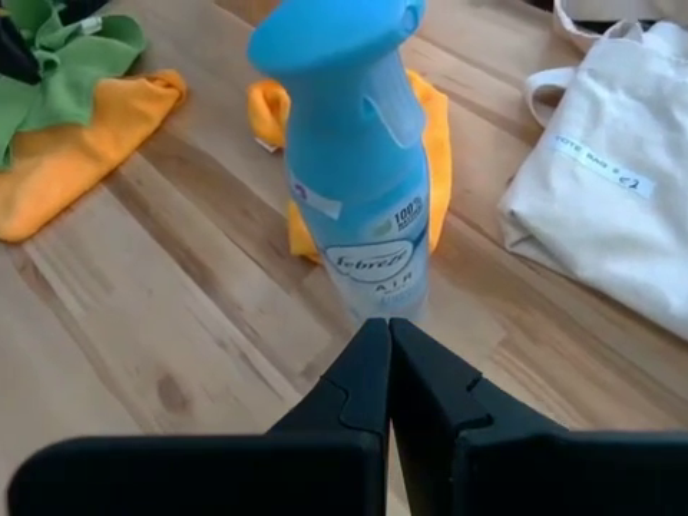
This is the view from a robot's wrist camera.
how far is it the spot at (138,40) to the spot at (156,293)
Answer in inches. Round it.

About 12 in apart.

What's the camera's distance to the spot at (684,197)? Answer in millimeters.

297 mm or so.

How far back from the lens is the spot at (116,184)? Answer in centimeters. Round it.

About 43 cm from the camera.

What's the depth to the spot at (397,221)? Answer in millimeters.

That's 185 mm.

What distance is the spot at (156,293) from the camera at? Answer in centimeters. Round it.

Depth: 37 cm.

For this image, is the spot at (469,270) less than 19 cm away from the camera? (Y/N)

N

